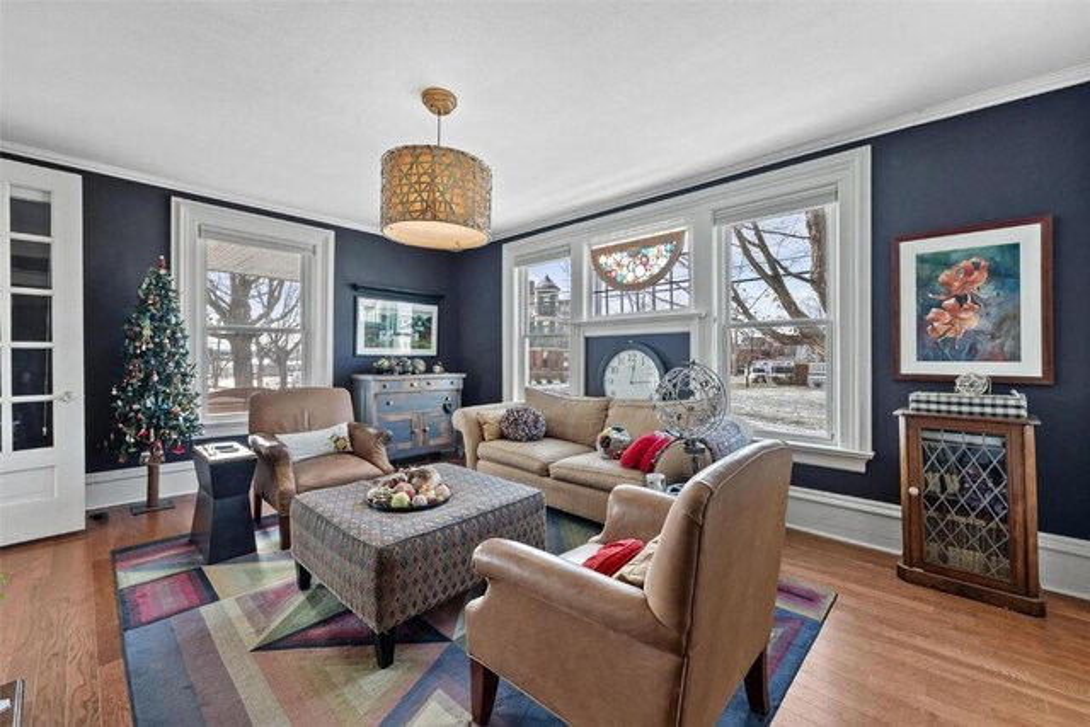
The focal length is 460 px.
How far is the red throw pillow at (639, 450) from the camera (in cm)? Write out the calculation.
Edge pixels: (651, 432), (627, 468)
Physical span ~ 27.6 cm
Span in the image = sqrt((651 - 627)**2 + (468 - 432)**2) = 43 px
Depth = focal length * physical span / span in the image = 460 * 27.6 / 43 = 295.3 cm
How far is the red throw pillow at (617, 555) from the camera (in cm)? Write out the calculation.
Edge pixels: (582, 564), (645, 543)
Physical span ~ 20.9 cm
Span in the image = sqrt((645 - 582)**2 + (564 - 543)**2) = 66 px
Depth = focal length * physical span / span in the image = 460 * 20.9 / 66 = 145.7 cm
